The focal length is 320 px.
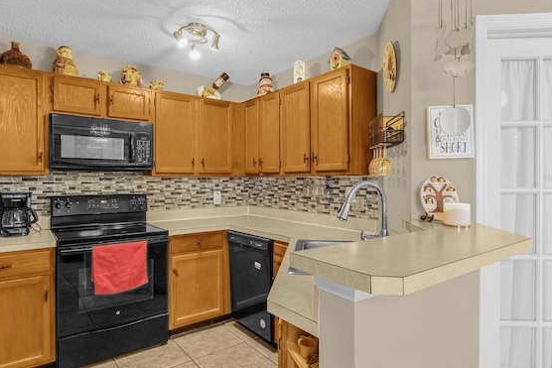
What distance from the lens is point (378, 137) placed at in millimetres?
2033

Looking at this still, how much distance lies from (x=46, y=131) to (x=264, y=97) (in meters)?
1.88

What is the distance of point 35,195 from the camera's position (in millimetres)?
2538

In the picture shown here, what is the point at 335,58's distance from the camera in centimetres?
250

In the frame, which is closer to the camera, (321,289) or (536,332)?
(321,289)

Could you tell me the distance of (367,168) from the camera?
2439mm

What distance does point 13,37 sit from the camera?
7.94ft

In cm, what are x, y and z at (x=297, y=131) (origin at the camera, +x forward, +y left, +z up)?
(281, -18, 46)

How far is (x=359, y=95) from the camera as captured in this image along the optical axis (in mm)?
2385

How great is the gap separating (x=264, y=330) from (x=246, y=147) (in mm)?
1791

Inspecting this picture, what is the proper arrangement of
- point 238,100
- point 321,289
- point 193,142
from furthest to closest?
point 238,100 → point 193,142 → point 321,289

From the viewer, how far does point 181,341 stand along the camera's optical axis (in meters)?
2.64

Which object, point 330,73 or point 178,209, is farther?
point 178,209

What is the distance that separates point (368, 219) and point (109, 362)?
7.26 feet

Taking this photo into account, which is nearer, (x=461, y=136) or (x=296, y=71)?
(x=461, y=136)

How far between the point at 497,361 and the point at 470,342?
0.80 metres

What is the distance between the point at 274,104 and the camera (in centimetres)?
305

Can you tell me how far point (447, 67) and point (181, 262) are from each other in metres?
2.37

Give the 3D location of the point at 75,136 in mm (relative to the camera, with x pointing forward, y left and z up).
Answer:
(2461, 1583, 377)

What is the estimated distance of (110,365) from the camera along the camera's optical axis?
7.50 ft

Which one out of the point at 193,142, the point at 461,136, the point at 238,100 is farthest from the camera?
the point at 238,100

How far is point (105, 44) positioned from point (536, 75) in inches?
116

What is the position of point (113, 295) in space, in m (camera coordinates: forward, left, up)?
(2.34, 1.20, -0.82)
